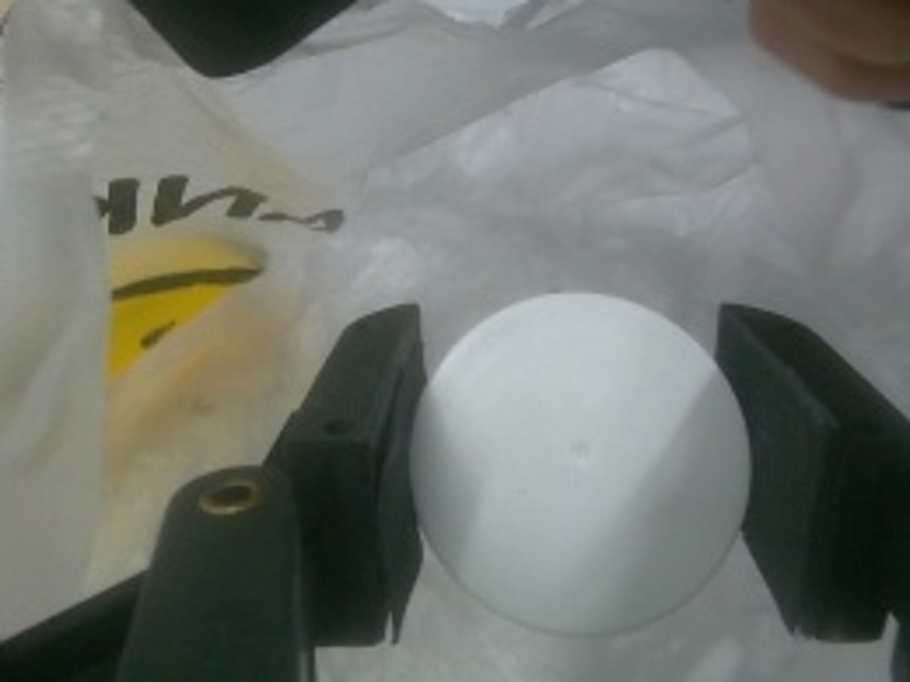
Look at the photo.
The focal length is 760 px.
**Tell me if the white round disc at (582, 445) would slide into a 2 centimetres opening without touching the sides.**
no

